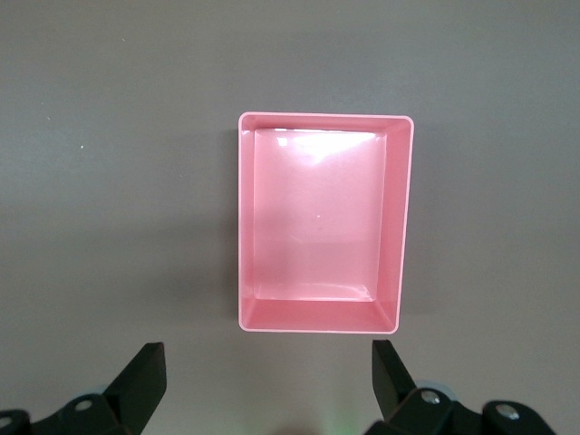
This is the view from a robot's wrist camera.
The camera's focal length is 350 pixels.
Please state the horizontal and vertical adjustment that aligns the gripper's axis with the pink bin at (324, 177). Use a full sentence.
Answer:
In gripper coordinates, pointing the fingers straight at the pink bin at (324, 177) calls for a shift of 70 millimetres right and 80 millimetres up.
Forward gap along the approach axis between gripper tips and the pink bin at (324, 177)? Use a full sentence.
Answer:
The approach-axis offset between the TCP and the pink bin at (324, 177) is 436 millimetres.
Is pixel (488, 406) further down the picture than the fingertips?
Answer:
Yes.
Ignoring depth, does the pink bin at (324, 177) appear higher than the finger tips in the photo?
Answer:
Yes.
